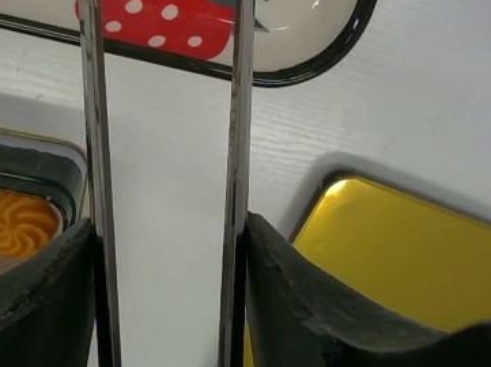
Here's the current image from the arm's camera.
Is 8 cm more than the distance from the fingertips to the sixth cookie at (19, 222)? Answer yes or no.
=> No
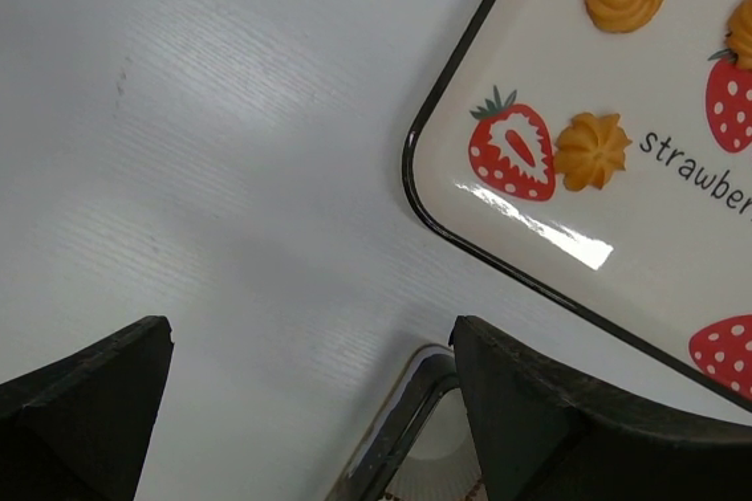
Is 50 cm more than the distance from the fingertips to the tray at (673, 243)? Answer yes or no.
=> Yes
